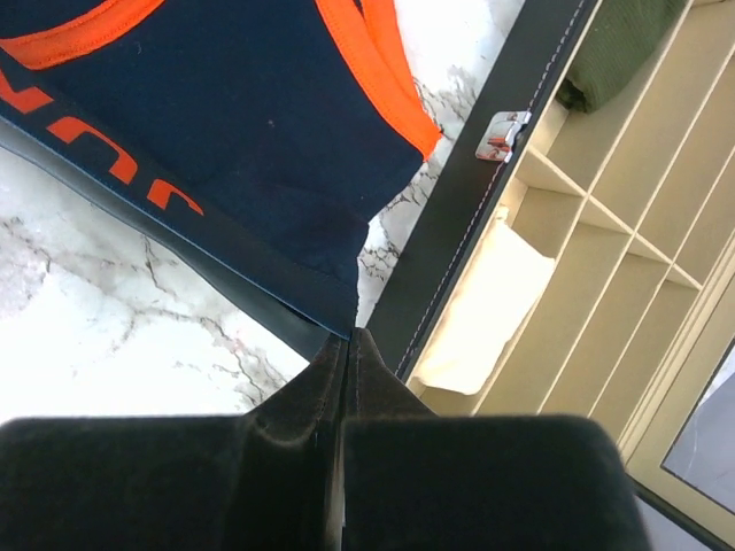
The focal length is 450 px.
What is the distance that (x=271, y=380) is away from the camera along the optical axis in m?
0.25

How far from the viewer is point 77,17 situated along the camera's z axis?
16.7cm

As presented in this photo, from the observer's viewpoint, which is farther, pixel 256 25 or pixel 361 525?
pixel 256 25

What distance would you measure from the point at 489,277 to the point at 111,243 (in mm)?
181

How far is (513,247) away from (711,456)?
264 millimetres

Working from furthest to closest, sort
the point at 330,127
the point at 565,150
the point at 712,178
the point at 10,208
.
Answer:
the point at 712,178 > the point at 565,150 > the point at 330,127 > the point at 10,208

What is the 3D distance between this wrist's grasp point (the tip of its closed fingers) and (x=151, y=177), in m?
0.10

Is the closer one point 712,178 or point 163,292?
point 163,292

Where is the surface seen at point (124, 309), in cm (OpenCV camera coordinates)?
(-11.4, 1.5, 20.7)

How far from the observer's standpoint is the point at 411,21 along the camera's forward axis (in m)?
0.23

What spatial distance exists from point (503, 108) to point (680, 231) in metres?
0.18

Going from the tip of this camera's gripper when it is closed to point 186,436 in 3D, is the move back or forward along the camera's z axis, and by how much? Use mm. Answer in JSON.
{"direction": "back", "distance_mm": 116}

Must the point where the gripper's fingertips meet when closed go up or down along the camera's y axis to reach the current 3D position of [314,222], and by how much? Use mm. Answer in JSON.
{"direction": "up", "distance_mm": 47}

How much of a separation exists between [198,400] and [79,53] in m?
0.17

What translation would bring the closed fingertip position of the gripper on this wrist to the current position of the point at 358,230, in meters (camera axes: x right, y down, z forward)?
(0.000, -0.045, 0.089)

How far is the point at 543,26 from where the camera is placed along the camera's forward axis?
0.23 m

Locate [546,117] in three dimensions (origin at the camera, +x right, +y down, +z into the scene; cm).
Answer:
(11.0, -10.0, 28.1)

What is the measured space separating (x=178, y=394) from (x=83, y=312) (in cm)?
6.2

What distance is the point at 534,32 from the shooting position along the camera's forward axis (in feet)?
0.78

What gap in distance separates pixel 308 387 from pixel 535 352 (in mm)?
257

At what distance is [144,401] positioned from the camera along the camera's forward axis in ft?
0.74

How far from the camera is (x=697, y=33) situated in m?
0.30

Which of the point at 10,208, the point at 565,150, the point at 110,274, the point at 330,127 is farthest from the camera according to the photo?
the point at 565,150

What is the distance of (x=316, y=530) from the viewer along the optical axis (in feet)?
0.22

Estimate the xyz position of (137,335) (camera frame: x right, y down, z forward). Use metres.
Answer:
(-0.111, 0.028, 0.213)

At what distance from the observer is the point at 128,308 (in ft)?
0.68

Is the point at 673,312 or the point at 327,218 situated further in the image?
the point at 673,312
